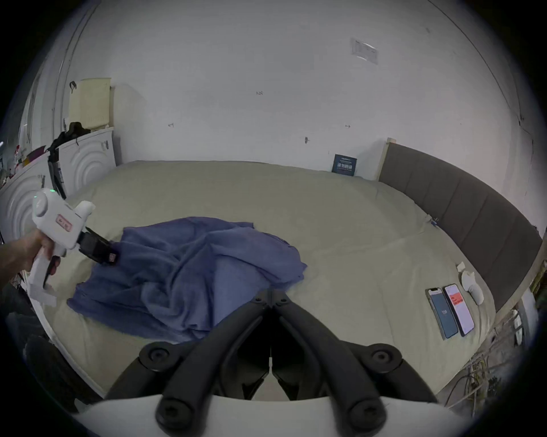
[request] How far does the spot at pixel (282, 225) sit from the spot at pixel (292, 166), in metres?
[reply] 0.797 metres
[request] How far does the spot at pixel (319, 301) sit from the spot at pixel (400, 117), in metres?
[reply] 1.443 metres
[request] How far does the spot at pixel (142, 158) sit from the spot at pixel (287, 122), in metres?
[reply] 1.204 metres
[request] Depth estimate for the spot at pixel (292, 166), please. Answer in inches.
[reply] 43.3 inches
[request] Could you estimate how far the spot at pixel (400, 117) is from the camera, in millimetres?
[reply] 844 millimetres
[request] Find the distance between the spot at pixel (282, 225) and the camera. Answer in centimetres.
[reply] 41.4 centimetres
